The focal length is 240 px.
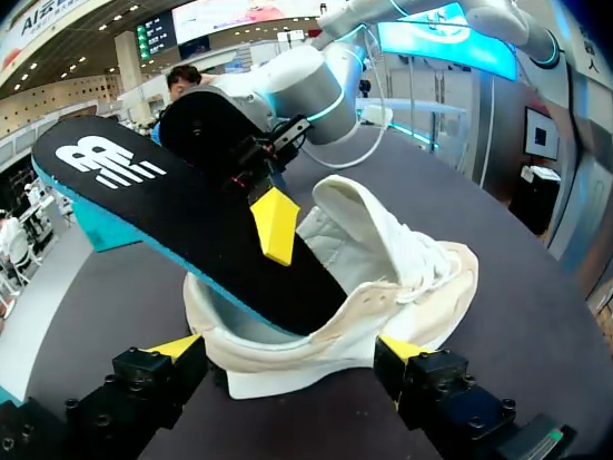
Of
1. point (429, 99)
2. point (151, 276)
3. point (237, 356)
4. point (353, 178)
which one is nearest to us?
point (237, 356)

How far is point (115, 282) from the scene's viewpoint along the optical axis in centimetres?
30.9

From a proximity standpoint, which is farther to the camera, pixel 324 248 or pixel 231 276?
pixel 324 248

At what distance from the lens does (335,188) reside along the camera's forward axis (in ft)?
0.504

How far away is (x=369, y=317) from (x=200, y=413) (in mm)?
177

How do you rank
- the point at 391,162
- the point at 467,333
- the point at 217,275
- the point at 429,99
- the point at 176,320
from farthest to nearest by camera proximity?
the point at 429,99, the point at 391,162, the point at 176,320, the point at 467,333, the point at 217,275

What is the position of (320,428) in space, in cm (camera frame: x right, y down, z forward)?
(1.5, 16.0, 14.2)

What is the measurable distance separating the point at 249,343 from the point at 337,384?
10.5 cm

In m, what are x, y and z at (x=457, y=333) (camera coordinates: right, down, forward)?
(0.163, 0.105, 0.194)

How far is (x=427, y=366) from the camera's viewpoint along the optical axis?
0.062 meters

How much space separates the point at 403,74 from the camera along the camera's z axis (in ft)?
11.418

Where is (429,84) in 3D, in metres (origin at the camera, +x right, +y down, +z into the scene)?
(2.001, -2.370, 2.865)

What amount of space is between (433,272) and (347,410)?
135 mm

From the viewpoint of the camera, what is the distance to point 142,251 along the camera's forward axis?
37.7 cm

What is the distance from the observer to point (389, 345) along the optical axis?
0.087 metres

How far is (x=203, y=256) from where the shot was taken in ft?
0.313

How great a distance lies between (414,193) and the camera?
440 mm

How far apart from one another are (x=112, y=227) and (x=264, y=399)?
454 millimetres

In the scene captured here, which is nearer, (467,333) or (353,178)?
(467,333)

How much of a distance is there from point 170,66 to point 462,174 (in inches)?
299.53

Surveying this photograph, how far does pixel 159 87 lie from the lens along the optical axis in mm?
5026

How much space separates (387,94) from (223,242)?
5552 millimetres

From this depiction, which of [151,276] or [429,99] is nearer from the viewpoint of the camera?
[151,276]
